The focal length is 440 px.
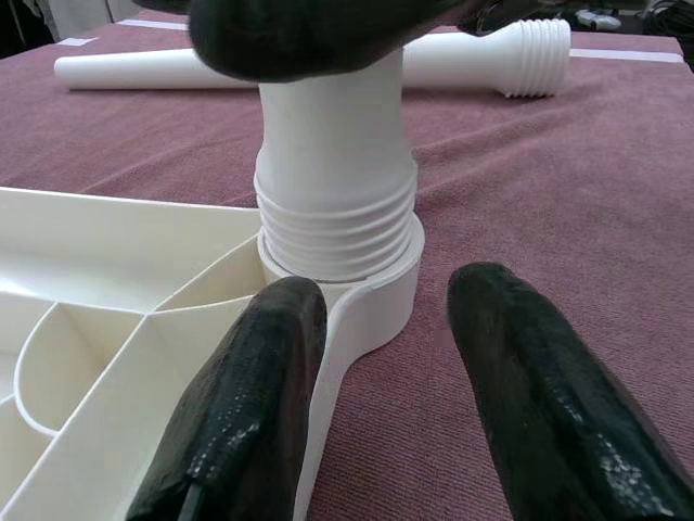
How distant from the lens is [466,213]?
253 mm

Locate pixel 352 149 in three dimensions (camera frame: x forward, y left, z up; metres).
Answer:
(0.127, 0.000, 0.033)

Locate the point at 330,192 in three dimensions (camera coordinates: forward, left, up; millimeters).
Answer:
(132, 7, 21)

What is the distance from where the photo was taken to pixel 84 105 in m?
0.423

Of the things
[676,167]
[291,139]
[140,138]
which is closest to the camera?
[291,139]

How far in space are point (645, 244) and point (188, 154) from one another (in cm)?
30.1

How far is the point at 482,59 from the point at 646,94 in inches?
5.66

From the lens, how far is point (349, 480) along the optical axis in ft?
0.477

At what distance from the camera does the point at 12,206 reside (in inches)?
8.82

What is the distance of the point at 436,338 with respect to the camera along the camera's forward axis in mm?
186

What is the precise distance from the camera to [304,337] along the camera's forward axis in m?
0.077

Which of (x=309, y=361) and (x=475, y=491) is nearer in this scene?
(x=309, y=361)

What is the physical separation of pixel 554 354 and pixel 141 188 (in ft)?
0.972

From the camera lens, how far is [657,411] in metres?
0.156

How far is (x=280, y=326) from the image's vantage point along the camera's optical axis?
0.072m

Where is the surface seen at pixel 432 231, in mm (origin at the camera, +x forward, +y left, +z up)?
(243, -44, 17)

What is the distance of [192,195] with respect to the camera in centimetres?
28.4

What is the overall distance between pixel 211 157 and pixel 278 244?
0.650 feet

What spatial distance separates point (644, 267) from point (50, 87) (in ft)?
1.913

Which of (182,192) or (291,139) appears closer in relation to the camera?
(291,139)

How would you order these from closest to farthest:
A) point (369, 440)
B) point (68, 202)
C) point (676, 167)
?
point (369, 440)
point (68, 202)
point (676, 167)

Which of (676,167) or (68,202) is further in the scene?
(676,167)

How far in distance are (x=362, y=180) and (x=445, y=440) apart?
94mm
